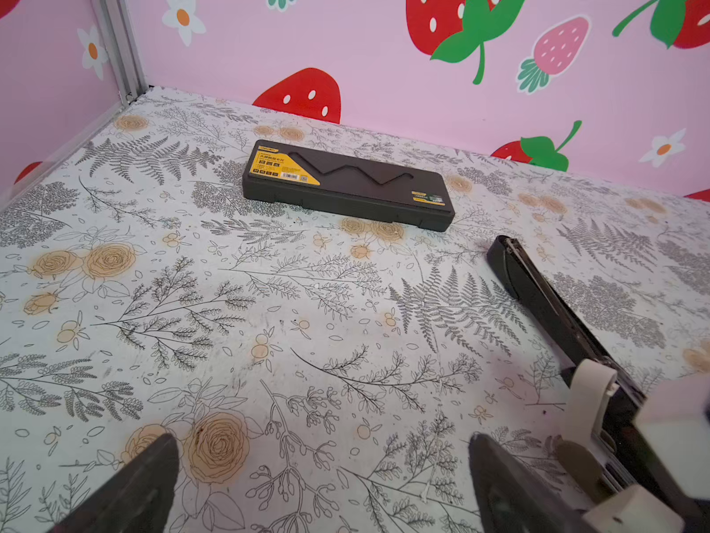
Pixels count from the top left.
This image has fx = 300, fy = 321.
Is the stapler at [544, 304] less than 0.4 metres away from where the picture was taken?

yes

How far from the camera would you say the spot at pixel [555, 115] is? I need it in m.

Estimated at 0.553 metres.

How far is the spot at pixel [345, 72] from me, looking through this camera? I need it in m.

That's 0.499 metres.

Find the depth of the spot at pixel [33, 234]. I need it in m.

Its depth is about 0.239 metres.

